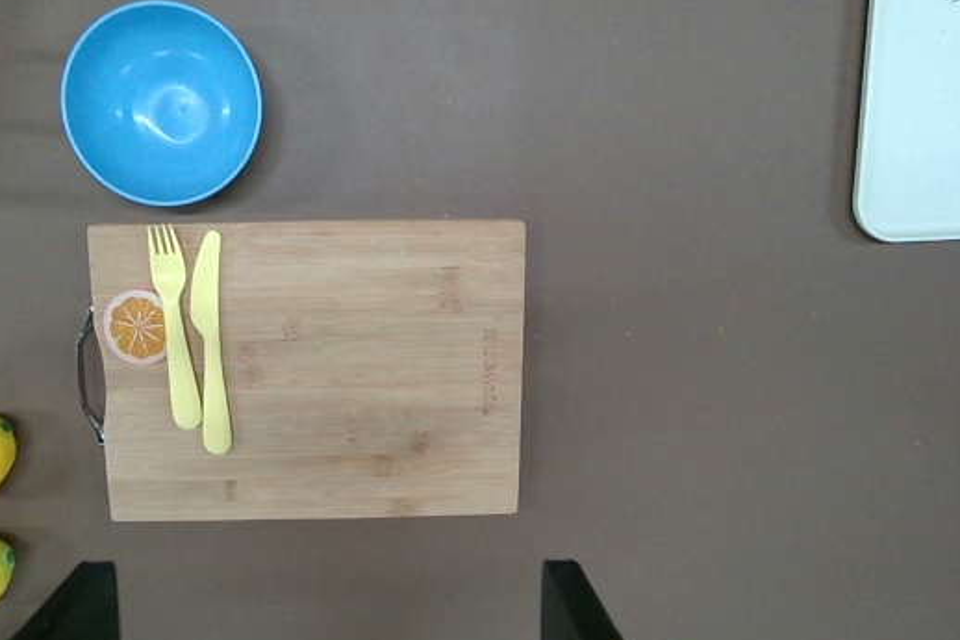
The breadth of the cutting board is about 323 mm.
The camera sees the cutting board at a depth of 557 mm.
